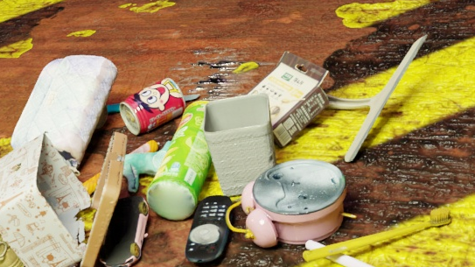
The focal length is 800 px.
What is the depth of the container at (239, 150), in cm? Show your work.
Opposite edges: (226, 98), (241, 193)
Physical size across the line of sight ≈ 13.4 cm
Size in pixels = √((241 − 226)² + (193 − 98)²) = 96 px
Depth = focal length × physical size ÷ size in pixels = 800 × 13.4 ÷ 96 = 111.7 cm
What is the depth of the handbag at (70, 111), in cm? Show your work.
Opposite edges: (103, 57), (59, 153)
Physical size across the line of sight ≈ 17.4 cm
Size in pixels = √((103 − 59)² + (153 − 57)²) = 106 px
Depth = focal length × physical size ÷ size in pixels = 800 × 17.4 ÷ 106 = 131.3 cm
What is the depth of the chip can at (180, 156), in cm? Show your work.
Opposite edges: (207, 101), (163, 218)
Physical size across the line of sight ≈ 18.0 cm
Size in pixels = √((207 − 163)² + (218 − 101)²) = 125 px
Depth = focal length × physical size ÷ size in pixels = 800 × 18.0 ÷ 125 = 115.2 cm
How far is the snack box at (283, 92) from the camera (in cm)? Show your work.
Opposite edges: (271, 125), (328, 72)
Physical size across the line of sight ≈ 11.8 cm
Size in pixels = √((328 − 271)² + (125 − 72)²) = 78 px
Depth = focal length × physical size ÷ size in pixels = 800 × 11.8 ÷ 78 = 121.0 cm
